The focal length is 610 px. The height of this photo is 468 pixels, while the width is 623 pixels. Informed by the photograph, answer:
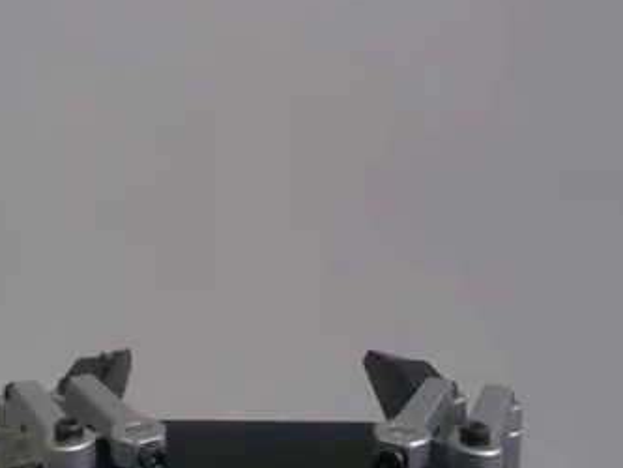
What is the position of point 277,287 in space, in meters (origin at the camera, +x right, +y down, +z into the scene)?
(-0.031, 0.045, 0.528)

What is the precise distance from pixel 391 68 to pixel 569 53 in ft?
0.429

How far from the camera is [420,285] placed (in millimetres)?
489

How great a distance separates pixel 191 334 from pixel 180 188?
0.137 metres

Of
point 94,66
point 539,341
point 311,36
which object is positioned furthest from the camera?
point 94,66

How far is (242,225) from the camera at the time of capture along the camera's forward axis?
54.2cm

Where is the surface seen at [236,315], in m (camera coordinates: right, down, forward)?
(-0.068, 0.072, 0.541)

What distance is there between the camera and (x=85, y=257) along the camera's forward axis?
0.608 meters

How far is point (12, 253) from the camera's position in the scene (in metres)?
0.644

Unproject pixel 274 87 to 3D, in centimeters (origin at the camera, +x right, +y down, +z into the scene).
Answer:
(-3.5, -13.1, 54.5)

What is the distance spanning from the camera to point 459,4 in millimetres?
511

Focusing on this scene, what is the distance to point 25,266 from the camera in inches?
25.06

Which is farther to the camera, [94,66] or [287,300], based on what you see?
[94,66]

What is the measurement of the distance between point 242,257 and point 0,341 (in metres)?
0.320

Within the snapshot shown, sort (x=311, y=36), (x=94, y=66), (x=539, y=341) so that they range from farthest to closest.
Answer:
(x=94, y=66) → (x=311, y=36) → (x=539, y=341)

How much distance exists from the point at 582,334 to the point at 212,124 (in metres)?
0.344

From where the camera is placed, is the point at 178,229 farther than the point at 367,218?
Yes

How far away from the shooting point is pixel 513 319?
18.87 inches

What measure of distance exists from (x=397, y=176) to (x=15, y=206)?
422 millimetres

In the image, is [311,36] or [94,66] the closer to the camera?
[311,36]

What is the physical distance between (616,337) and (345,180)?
0.738ft

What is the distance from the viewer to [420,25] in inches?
20.38

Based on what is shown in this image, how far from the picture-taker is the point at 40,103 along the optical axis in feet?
2.100
